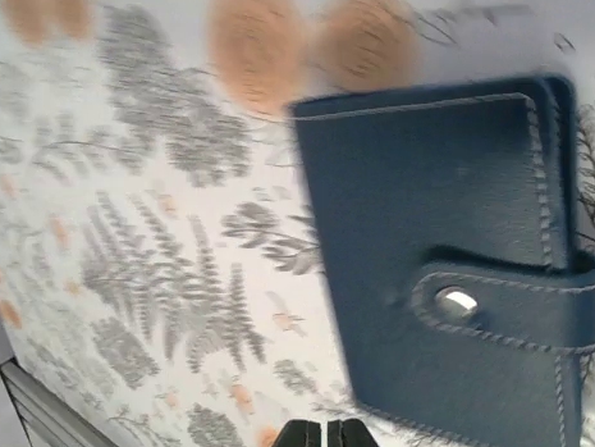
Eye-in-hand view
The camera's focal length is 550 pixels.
camera range gap the surface at [225, 220] over the surface at [575, 4] ... 10.8 centimetres
viewer distance to the surface at [491, 337] ... 13.4 centimetres
which farther the surface at [287, 206] vs the surface at [511, 147] ... The surface at [287, 206]
the surface at [33, 359] range from camera ... 48.5 centimetres
the surface at [7, 246] depth value ... 40.7 centimetres
the surface at [511, 147] ↔ the surface at [225, 220] distance ... 12.9 centimetres
d(the surface at [287, 206], the surface at [575, 4]) ... 10.9 centimetres
